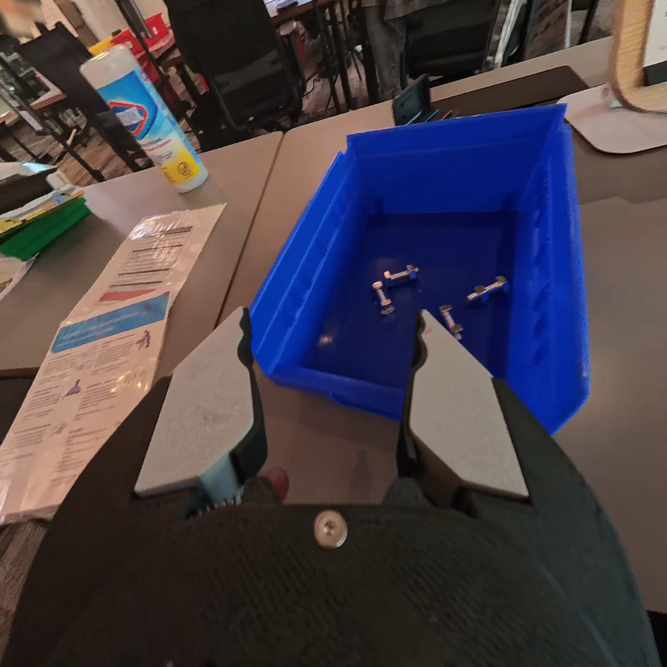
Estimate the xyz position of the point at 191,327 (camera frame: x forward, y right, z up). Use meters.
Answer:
(0.380, -0.193, 0.008)

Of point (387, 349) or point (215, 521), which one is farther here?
point (387, 349)

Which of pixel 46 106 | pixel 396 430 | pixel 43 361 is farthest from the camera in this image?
pixel 46 106

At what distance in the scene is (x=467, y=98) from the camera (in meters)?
0.500

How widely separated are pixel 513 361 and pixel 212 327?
1.115 feet

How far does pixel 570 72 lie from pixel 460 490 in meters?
0.698

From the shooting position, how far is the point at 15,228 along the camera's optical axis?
523 millimetres

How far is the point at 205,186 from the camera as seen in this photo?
23.52 inches

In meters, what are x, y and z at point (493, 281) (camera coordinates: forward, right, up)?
(0.290, 0.166, 0.054)

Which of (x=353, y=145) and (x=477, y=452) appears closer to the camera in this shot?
(x=477, y=452)

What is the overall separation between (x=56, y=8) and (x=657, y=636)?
532.2cm

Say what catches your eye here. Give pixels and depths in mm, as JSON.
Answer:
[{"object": "wipes canister", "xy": [144, 119], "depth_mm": 492}, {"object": "laminated sheet", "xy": [101, 343], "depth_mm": 412}, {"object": "blue plastic bin", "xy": [556, 252], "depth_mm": 197}]

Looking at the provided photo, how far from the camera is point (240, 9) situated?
4.453 feet

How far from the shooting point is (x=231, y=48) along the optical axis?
1497 millimetres

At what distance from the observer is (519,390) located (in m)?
0.205

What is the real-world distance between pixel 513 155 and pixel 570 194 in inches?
5.10

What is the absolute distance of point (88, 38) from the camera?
4.785 metres

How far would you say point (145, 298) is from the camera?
1.437ft
